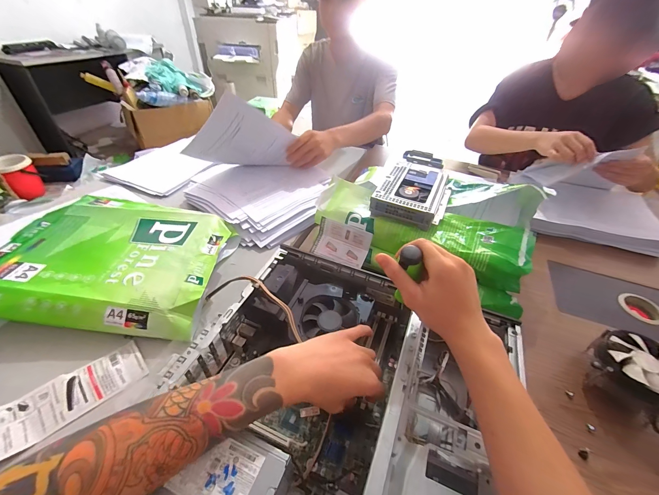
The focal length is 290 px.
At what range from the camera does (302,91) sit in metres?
1.133

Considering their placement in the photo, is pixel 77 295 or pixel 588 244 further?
pixel 588 244

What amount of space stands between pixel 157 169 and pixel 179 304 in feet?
2.124

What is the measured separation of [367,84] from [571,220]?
2.599ft

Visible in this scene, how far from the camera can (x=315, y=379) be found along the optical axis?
0.957 ft

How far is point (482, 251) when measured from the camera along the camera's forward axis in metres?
0.475

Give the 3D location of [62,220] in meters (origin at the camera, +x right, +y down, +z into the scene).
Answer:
(-0.523, -0.054, 0.574)

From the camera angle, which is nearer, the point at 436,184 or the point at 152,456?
the point at 152,456

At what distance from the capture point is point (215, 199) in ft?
2.402

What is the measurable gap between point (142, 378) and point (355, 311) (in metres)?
0.310

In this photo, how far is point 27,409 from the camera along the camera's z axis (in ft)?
1.220

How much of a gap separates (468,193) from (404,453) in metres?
0.475

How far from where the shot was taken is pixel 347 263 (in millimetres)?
552

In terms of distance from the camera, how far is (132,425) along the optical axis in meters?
0.239

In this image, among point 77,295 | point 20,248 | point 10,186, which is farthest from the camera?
point 10,186

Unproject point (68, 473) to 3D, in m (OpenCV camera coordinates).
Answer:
(-0.189, 0.163, 0.213)

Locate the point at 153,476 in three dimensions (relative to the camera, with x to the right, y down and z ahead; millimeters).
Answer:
(-139, 180, 231)

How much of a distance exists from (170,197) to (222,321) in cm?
53.3

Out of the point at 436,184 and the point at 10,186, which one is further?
the point at 10,186

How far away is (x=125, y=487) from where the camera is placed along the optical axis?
221 millimetres

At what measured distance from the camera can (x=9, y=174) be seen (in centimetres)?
195.1

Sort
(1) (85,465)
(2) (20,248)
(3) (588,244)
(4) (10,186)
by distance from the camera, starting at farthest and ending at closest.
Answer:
1. (4) (10,186)
2. (3) (588,244)
3. (2) (20,248)
4. (1) (85,465)

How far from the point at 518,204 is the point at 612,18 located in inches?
27.69
